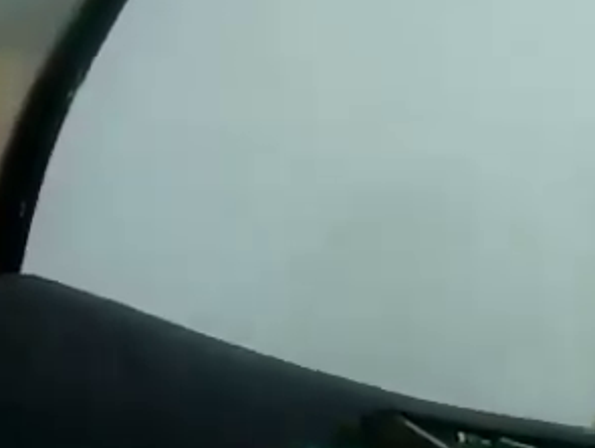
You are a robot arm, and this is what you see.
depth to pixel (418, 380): 54.7 cm
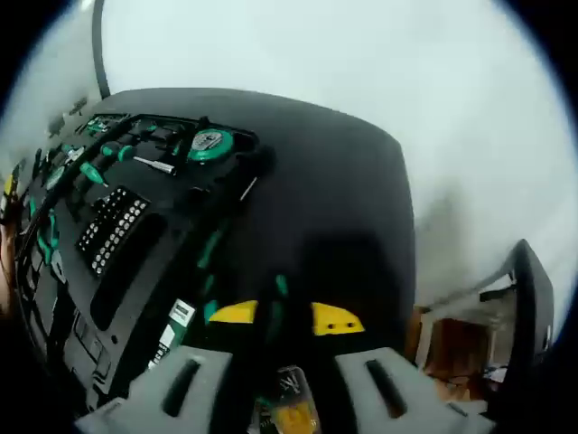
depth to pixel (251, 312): 9.3 cm
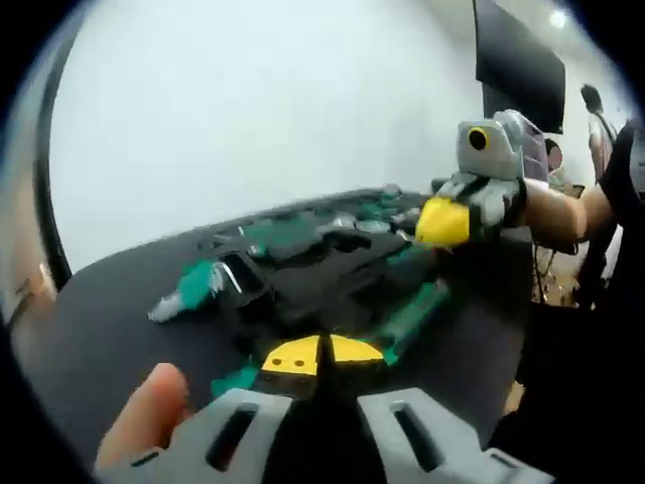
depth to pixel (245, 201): 61.2 cm
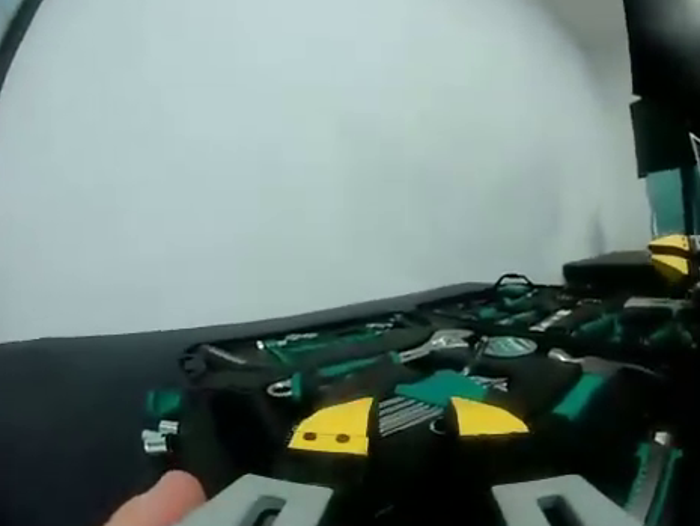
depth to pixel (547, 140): 102.3 cm
